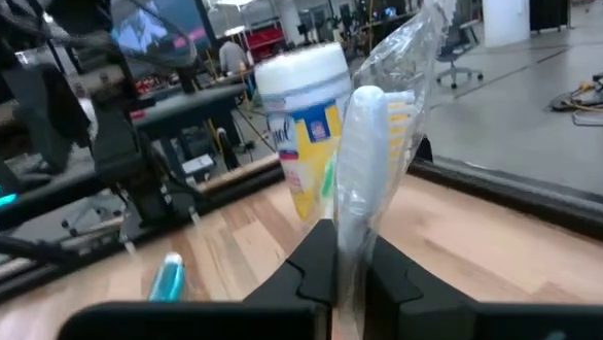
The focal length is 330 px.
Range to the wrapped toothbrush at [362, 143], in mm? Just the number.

74

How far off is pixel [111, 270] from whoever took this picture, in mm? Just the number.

490

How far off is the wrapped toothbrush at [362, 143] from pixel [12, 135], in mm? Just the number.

274

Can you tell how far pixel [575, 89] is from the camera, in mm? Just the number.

3039

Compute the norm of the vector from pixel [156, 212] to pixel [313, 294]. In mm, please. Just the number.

549

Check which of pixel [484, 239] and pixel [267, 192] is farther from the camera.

pixel [267, 192]

